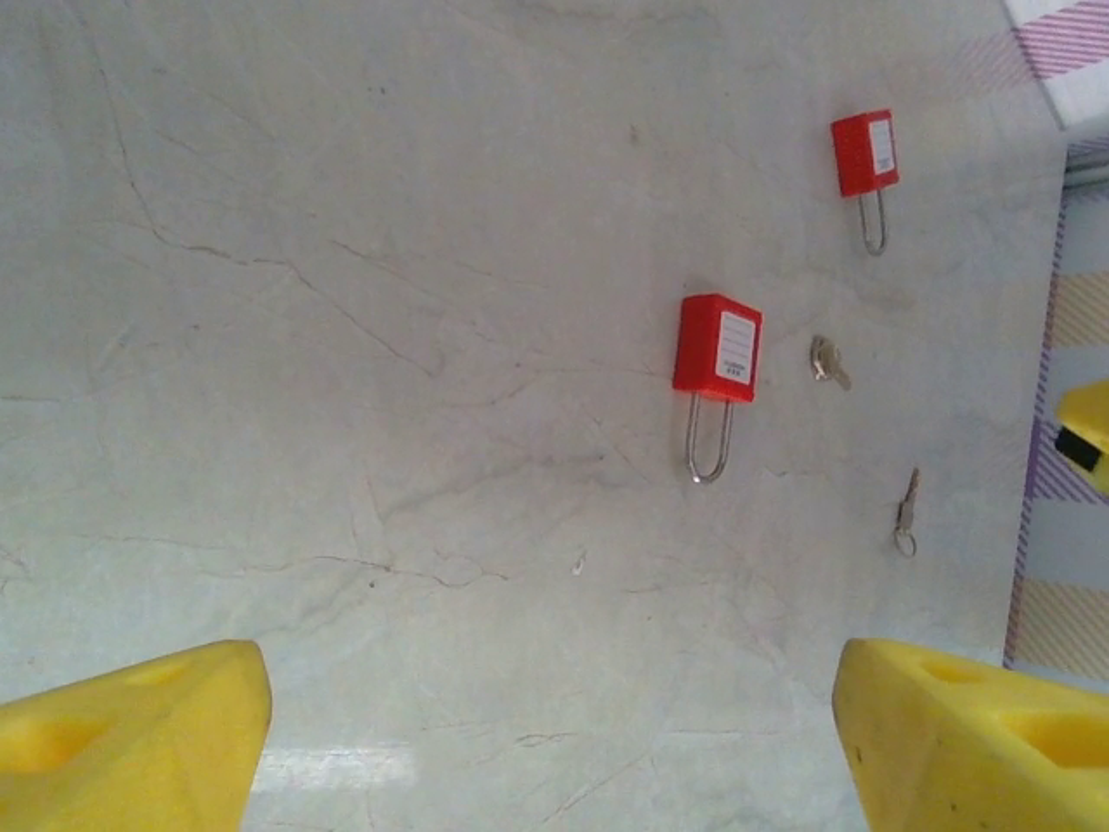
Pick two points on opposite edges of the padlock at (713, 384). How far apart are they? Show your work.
True size ≈ 9.1 cm
Opposite edges: (703, 483), (723, 297)
Size in the image = √((723 − 703)² + (483 − 297)²) = 187 px
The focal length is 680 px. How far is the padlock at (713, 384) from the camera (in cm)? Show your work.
Depth = focal length × true size / size in the image = 680 × 9.1 / 187 = 33.1 cm
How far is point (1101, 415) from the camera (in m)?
0.286
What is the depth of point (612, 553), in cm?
29.9
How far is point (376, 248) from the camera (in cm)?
22.3
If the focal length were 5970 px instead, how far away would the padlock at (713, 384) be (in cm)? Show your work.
Depth = focal length × true size / size in the image = 5970 × 9.1 / 187 = 290.5 cm
